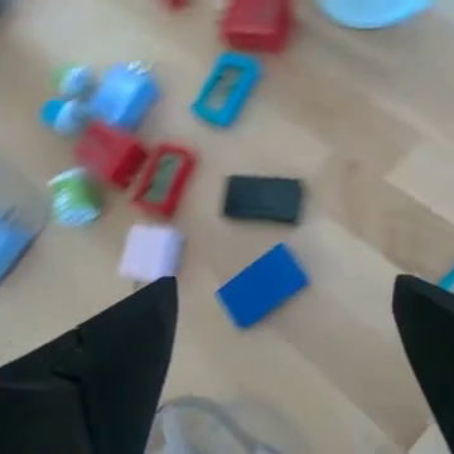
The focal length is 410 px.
Q: If a push sent the blue block located at (262, 284) sliding away from the pink block located at (150, 252), which direction would it head from the camera's viewpoint, right or left?
A: Right.
Q: Would it be false to say the pink block located at (150, 252) is to the right of the teal clip from the camera's view?
A: Yes.
Q: Sorting by position in the frame with the lowest in the image listed first, which of the teal clip or the black block located at (262, 199) comes first?
A: The black block.
